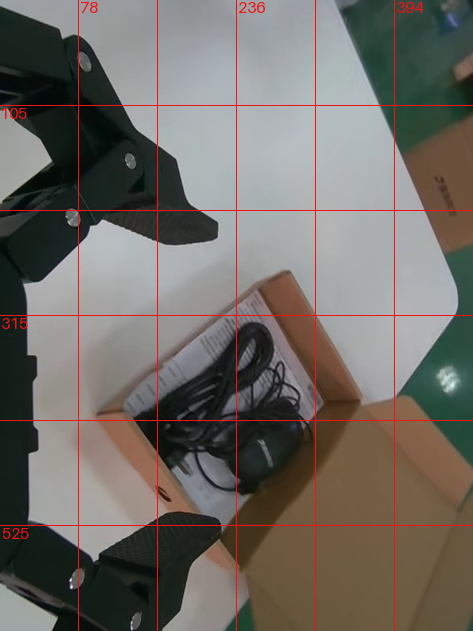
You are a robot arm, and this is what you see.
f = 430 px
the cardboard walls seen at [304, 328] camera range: 46.9 cm
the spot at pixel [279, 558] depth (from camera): 35.7 cm
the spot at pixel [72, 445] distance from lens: 33.7 cm
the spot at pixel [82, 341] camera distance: 36.4 cm
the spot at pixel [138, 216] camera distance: 12.3 cm
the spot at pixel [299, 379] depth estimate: 48.8 cm
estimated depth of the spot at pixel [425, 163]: 105.7 cm
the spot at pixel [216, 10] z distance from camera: 54.3 cm
